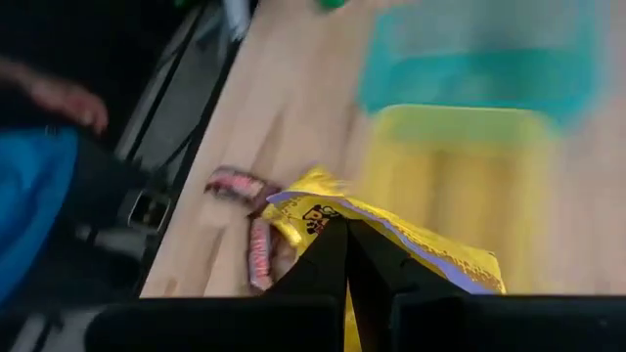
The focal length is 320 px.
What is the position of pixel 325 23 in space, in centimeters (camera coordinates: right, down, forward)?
(0.9, -22.1, 45.9)

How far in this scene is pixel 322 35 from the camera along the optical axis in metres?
0.451

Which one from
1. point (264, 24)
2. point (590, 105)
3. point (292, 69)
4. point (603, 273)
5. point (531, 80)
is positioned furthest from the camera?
point (264, 24)

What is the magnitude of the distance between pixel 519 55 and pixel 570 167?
131 mm

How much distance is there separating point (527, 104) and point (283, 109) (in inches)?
10.77

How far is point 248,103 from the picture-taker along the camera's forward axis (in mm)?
451

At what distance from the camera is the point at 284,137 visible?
39.7 centimetres

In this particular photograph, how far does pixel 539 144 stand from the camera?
0.769 feet

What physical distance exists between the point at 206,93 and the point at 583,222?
489 millimetres

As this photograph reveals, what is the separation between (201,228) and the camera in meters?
0.385

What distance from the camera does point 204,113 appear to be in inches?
18.81

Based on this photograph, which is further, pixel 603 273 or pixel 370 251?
pixel 603 273

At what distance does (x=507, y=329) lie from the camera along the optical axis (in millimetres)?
36

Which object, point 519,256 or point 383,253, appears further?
point 519,256

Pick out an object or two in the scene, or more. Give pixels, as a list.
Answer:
- yellow candy packet (427, 241)

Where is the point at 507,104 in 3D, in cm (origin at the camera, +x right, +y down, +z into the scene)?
(18.2, -7.0, 30.5)

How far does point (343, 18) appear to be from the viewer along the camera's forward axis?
44.9cm
